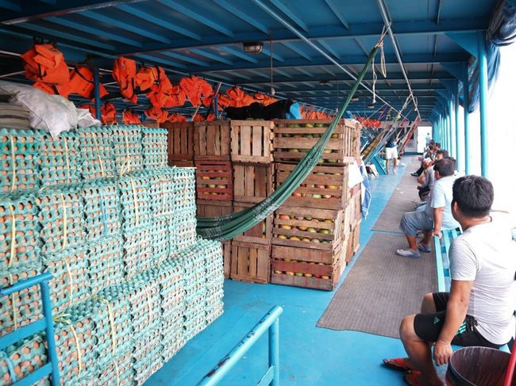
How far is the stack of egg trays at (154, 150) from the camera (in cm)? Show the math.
Edge pixels: (154, 127), (154, 168)
True span ≈ 38.2 cm
Apparent span = 168 − 127 = 41 px
Focal length ≈ 380 px
Depth = focal length × true span / apparent span = 380 × 38.2 / 41 = 354.0 cm
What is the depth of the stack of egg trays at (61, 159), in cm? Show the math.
Edge pixels: (63, 132), (63, 185)
True span ≈ 36.3 cm
Apparent span = 185 − 132 = 53 px
Depth = focal length × true span / apparent span = 380 × 36.3 / 53 = 260.3 cm
